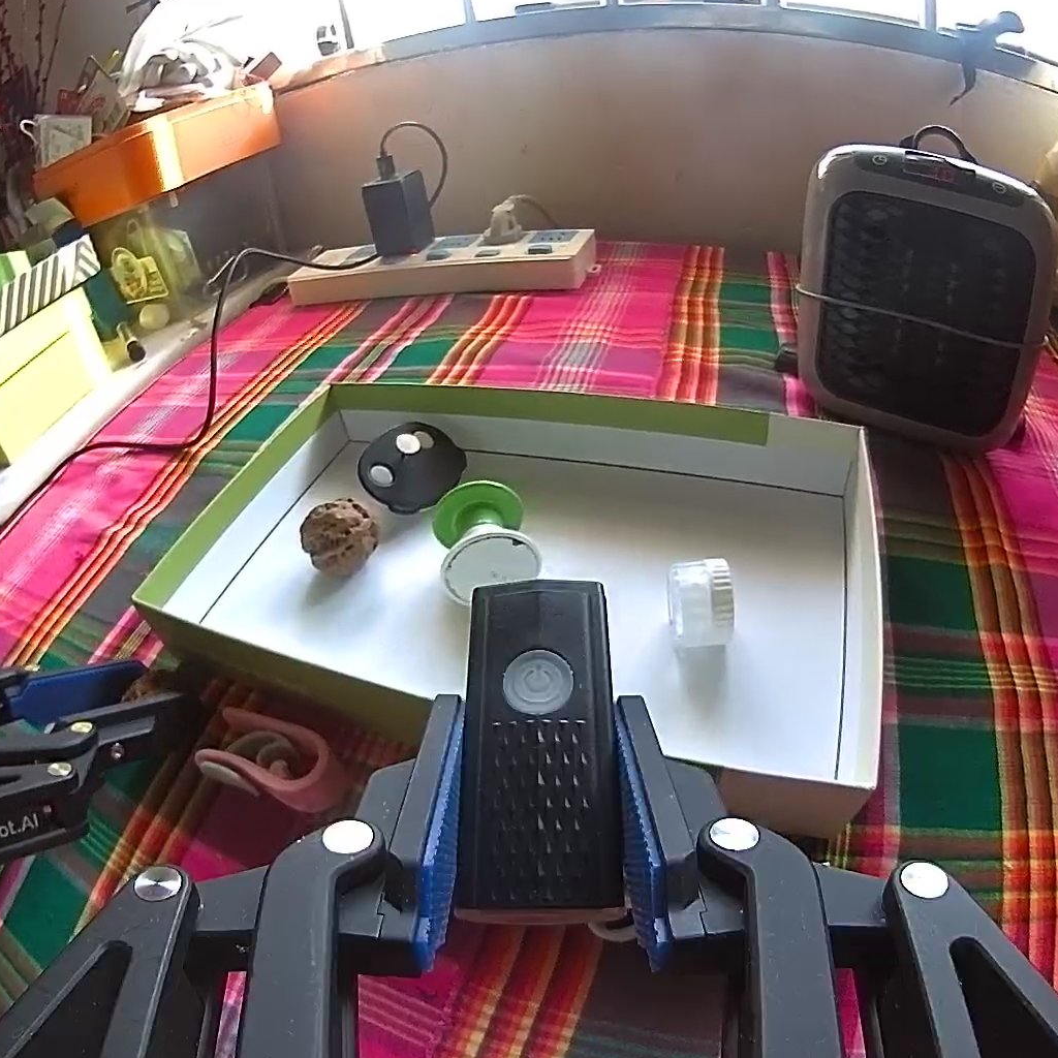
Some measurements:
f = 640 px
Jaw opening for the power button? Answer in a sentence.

Measured across, the power button comes to 13 millimeters.

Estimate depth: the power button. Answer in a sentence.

The power button has a depth from the camera of 113 millimeters.

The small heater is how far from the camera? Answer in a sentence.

Along the camera's viewing axis, the small heater is 210 millimeters out.

